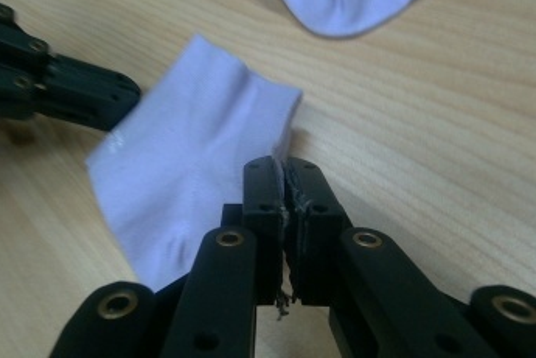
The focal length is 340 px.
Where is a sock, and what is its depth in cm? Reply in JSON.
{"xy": [188, 164], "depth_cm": 12.5}
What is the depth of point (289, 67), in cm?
16.3
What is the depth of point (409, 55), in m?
0.148
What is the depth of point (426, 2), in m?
0.159
